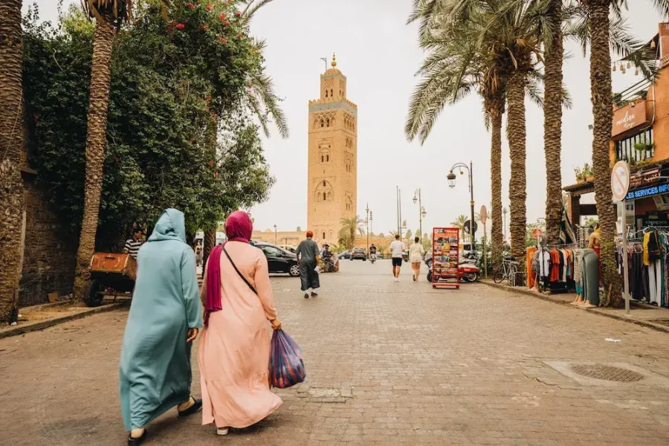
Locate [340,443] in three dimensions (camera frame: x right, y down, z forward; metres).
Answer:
(0.04, 1.58, 3.81)

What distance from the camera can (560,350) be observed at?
7.09 metres

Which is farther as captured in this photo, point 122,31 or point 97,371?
point 122,31

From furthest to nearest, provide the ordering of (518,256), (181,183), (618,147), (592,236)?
1. (618,147)
2. (518,256)
3. (181,183)
4. (592,236)

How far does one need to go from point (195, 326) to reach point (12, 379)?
10.2 ft

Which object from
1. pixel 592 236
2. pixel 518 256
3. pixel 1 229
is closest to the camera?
pixel 1 229

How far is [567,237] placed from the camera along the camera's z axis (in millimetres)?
15875

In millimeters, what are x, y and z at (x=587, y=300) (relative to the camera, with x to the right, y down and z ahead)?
(5618, 1724, 11781)

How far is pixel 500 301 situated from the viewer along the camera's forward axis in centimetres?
1370

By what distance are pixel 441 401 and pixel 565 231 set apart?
1271cm

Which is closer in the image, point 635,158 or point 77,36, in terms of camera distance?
point 77,36

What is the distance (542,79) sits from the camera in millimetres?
23547

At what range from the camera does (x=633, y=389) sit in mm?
5203

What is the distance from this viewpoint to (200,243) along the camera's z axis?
42.9m

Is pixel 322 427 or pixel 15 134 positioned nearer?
pixel 322 427

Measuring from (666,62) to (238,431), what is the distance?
2006 cm

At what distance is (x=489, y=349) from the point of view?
7172 millimetres

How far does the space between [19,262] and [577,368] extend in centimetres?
908

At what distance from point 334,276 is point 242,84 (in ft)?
37.1

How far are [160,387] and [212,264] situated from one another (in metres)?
1.00

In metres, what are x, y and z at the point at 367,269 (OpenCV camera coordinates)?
(2.28, 3.20, 36.59)

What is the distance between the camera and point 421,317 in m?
10.6

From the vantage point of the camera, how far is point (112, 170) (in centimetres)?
1338
